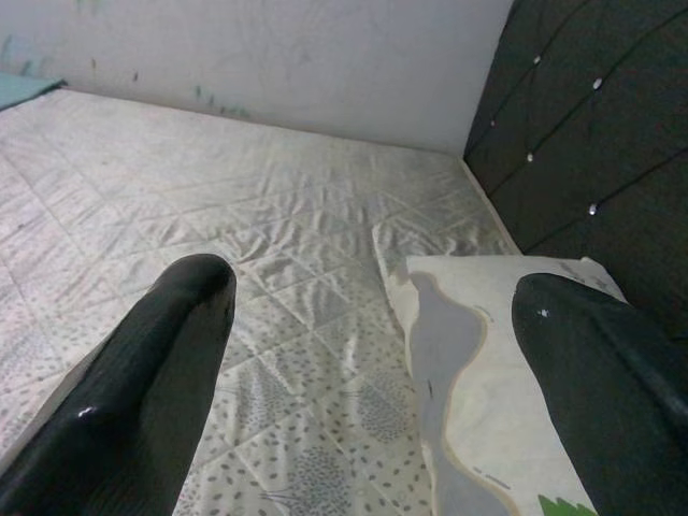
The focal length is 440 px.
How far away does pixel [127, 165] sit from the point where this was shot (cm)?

96.9 cm

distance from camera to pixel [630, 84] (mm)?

692 mm

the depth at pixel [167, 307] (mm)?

75 mm

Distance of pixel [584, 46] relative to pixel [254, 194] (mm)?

715 mm

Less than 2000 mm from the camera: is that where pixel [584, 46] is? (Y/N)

Y

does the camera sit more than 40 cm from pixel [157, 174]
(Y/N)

Y

